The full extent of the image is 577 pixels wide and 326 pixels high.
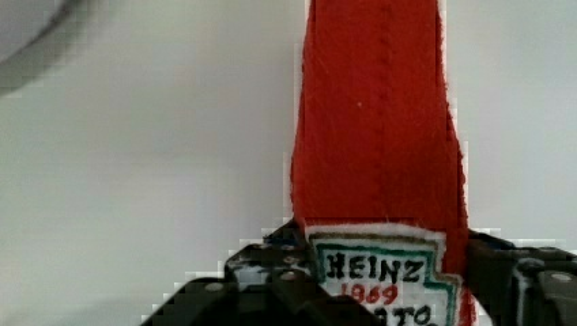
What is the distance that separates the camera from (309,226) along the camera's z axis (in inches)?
5.37

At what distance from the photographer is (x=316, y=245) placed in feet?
0.44

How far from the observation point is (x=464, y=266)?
136 millimetres

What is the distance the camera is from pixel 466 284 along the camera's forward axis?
13.6 centimetres
